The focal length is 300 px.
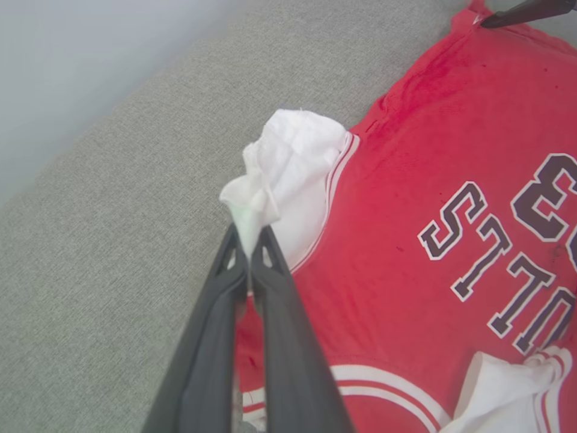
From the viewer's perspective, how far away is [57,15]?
0.30m

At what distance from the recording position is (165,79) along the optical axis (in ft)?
0.97

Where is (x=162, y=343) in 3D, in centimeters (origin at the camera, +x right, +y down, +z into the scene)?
(-8.6, 8.7, 19.7)

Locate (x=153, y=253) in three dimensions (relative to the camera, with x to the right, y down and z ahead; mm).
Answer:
(-103, 28, 219)

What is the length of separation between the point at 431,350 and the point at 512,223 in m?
0.12

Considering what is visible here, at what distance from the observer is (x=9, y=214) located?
0.803 ft

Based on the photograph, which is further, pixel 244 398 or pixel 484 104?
pixel 484 104

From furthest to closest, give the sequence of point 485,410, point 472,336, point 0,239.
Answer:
point 0,239, point 472,336, point 485,410

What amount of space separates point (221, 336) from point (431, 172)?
0.23 m

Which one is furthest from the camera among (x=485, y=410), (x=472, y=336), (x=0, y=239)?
(x=0, y=239)

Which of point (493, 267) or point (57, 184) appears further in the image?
point (57, 184)

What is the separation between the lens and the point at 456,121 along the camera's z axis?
0.26 metres

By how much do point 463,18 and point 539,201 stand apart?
0.20 metres

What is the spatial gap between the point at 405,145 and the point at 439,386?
0.17m

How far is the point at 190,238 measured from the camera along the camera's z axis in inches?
8.76

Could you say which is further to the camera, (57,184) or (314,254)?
(57,184)

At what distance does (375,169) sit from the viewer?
240 millimetres

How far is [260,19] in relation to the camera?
1.057ft

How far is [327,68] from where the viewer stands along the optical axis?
0.927 ft

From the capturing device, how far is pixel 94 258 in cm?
22.0

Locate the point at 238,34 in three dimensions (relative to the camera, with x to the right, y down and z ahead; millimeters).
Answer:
(-54, -202, 314)

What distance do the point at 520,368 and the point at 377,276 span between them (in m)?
0.10

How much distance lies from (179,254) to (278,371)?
176 mm
